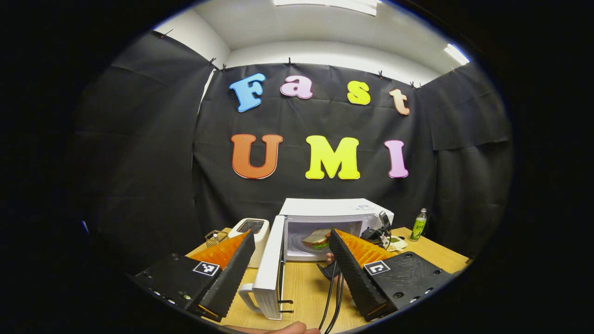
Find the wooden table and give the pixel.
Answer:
[431, 250]

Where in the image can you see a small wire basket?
(216, 237)

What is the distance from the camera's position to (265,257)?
0.678ft

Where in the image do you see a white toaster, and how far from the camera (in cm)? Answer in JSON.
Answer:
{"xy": [254, 224], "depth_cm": 53.0}

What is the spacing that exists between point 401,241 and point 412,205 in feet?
1.499

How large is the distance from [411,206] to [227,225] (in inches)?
50.00

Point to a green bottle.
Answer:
(419, 224)

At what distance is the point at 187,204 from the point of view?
0.715 metres

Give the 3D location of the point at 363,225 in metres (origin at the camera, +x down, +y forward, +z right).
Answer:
(0.218, 0.438, 0.234)

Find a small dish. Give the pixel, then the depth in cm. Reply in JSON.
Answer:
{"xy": [397, 242], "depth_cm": 51.4}

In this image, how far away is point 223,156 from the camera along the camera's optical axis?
32.26 inches

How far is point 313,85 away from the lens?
87.7 centimetres

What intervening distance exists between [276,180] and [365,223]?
0.545 meters

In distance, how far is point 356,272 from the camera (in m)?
0.068

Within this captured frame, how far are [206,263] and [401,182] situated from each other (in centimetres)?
108.3

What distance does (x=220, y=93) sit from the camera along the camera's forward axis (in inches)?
32.74

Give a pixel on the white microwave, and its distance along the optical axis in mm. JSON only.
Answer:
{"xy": [334, 208], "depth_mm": 518}

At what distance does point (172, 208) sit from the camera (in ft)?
1.990

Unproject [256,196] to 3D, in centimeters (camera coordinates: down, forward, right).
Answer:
(18.0, 82.1, -22.5)

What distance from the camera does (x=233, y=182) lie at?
81.8 cm
